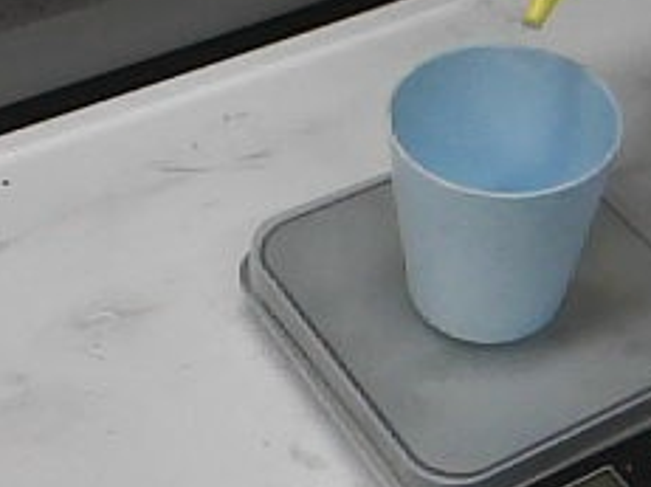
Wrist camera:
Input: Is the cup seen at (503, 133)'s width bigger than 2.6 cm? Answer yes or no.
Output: yes
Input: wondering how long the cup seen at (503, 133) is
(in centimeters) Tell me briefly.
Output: About 10.1 cm, I think.
